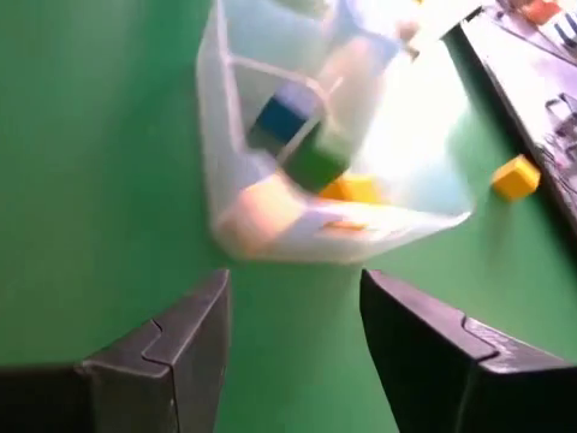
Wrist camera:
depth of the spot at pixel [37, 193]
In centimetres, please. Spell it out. nineteen centimetres
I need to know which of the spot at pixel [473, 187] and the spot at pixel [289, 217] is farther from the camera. the spot at pixel [473, 187]
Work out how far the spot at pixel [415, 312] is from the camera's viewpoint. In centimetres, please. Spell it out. eight centimetres
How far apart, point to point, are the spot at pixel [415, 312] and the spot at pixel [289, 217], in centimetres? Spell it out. eleven centimetres
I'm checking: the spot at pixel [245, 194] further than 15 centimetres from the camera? yep
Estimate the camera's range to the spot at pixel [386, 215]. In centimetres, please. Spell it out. nineteen centimetres
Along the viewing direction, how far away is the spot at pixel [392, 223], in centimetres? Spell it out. nineteen centimetres
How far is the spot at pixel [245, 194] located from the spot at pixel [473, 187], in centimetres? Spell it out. thirty centimetres
